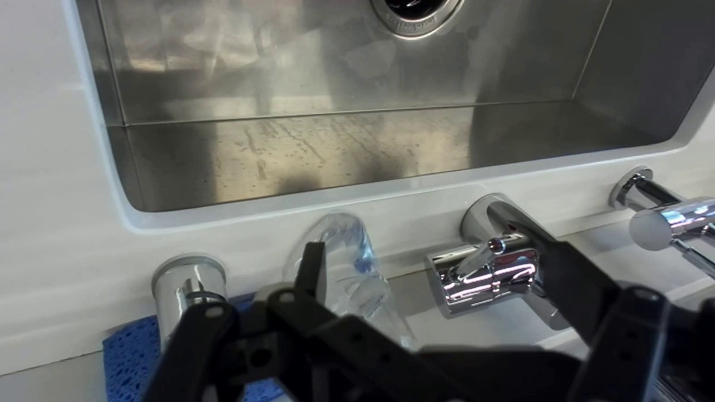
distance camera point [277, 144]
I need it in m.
around 0.361 m
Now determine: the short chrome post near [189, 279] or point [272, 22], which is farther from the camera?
point [272, 22]
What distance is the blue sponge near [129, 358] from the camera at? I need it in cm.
around 25.0 cm
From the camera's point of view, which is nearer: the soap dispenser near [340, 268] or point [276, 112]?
the soap dispenser near [340, 268]
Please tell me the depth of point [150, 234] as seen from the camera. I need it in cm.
around 24.4 cm
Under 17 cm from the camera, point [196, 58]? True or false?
false
